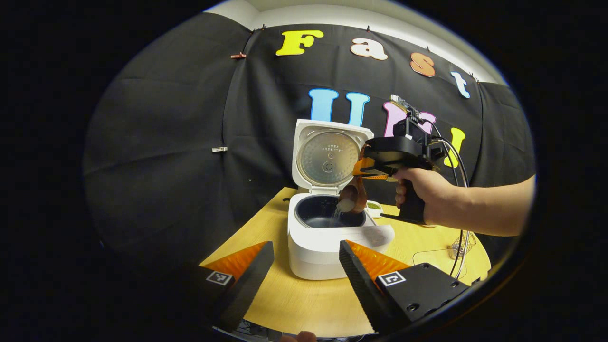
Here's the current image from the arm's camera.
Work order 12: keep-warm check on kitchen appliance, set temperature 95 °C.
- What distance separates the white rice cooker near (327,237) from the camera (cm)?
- 25.5 centimetres
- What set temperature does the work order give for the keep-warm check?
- The work order gives a set temperature of 95 °C.
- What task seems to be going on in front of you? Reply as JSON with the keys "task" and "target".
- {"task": "using a hand-held gripper at the rice cooker", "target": "white rice cooker"}
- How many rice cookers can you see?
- There is one rice cooker.
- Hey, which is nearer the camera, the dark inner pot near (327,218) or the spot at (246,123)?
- the dark inner pot near (327,218)
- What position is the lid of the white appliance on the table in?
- The lid is open, standing upright.
